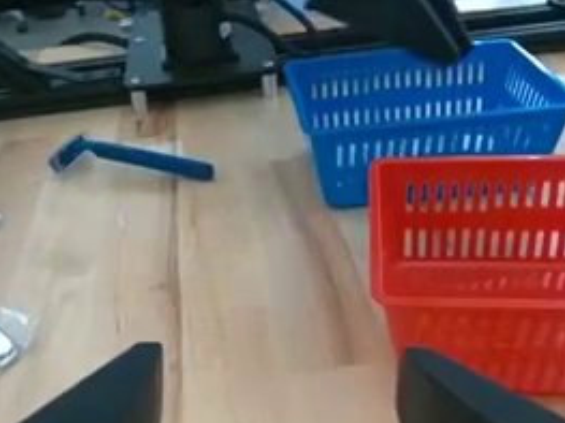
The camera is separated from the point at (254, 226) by 409 mm.
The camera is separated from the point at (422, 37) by 366 mm.
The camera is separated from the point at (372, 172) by 338 mm.
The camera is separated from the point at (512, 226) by 360 mm.
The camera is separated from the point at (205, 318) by 340 mm.
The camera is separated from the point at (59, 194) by 456 mm.
